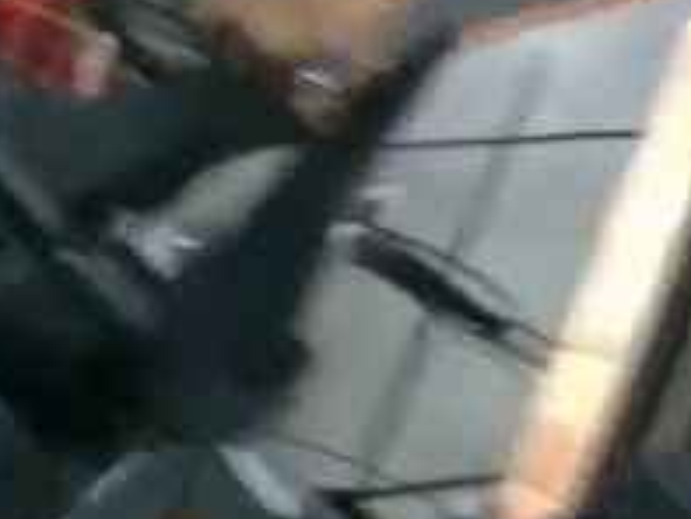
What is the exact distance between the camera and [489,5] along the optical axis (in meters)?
3.32

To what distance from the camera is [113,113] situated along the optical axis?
211 mm

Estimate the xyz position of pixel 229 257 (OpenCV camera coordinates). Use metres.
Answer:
(-0.022, 0.000, 0.209)

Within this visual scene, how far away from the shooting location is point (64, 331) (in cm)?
20.8

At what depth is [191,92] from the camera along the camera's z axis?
0.21 meters

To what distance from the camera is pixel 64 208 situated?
0.21 m

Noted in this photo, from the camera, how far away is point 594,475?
0.60 metres

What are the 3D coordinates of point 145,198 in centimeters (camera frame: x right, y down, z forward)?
(-3.7, -1.1, 21.0)

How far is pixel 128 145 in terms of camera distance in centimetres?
21.0

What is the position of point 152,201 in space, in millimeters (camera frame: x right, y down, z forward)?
(-36, -11, 211)

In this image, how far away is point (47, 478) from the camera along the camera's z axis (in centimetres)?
20.4

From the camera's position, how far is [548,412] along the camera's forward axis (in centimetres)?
68.0
